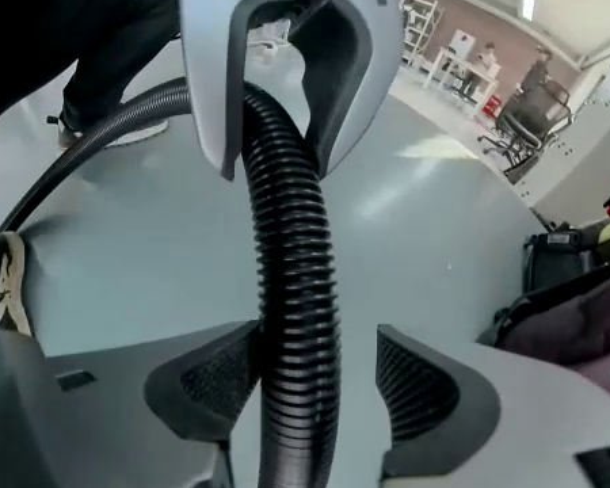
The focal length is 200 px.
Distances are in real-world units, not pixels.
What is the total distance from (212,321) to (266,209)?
22.2cm

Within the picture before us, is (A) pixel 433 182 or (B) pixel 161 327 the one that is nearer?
(B) pixel 161 327

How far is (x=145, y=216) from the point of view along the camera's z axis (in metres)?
0.294

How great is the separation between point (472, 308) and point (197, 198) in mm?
574

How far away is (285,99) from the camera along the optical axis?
0.614 m

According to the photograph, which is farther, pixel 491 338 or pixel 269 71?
pixel 269 71

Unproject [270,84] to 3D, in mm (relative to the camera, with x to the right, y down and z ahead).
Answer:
(-145, -618, 664)

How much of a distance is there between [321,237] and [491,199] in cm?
84.7

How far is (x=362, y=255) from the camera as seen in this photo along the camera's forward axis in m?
0.357

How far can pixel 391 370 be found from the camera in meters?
0.077

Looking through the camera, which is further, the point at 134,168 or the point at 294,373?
the point at 134,168

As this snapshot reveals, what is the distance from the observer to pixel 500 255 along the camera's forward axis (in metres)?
0.439

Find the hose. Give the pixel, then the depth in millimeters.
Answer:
(293,241), 87 millimeters

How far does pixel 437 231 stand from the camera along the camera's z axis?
427mm

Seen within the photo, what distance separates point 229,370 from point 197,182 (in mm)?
365

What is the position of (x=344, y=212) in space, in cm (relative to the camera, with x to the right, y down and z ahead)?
(8.0, -6.4, 40.0)

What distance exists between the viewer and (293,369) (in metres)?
0.078

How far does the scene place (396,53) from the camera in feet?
0.225
